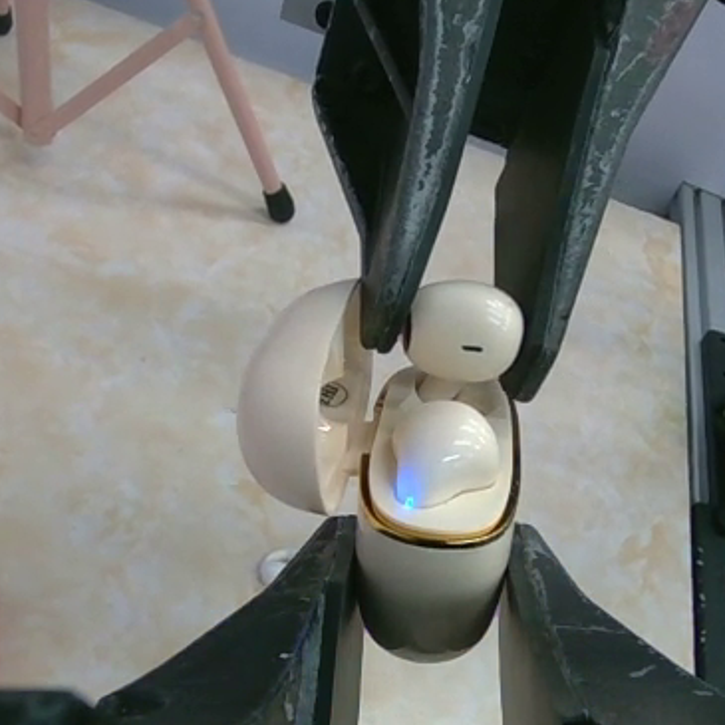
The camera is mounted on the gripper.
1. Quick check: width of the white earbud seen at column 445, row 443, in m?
0.014 m
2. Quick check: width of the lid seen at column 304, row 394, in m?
0.018 m
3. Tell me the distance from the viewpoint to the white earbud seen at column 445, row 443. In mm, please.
116 mm
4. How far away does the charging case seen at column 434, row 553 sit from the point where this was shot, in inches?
4.4 in
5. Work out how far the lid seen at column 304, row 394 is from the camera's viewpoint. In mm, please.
120 mm
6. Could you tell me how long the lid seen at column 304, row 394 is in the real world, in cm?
3.3 cm
